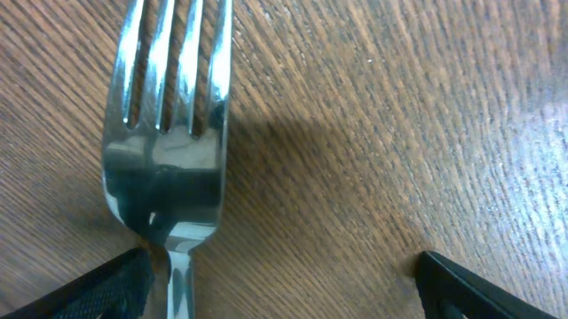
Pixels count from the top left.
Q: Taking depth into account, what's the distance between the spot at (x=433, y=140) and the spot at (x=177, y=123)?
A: approximately 6.5 centimetres
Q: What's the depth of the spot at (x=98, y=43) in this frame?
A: approximately 6.5 centimetres
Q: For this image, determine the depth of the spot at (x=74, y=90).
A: approximately 7.0 centimetres
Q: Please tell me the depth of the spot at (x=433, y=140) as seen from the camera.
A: approximately 7.4 centimetres
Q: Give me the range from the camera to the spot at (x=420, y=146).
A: approximately 7.5 centimetres
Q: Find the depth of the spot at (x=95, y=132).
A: approximately 7.5 centimetres
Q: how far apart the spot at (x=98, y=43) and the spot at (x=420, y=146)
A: approximately 8.2 centimetres
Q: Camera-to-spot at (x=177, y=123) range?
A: approximately 6.9 centimetres
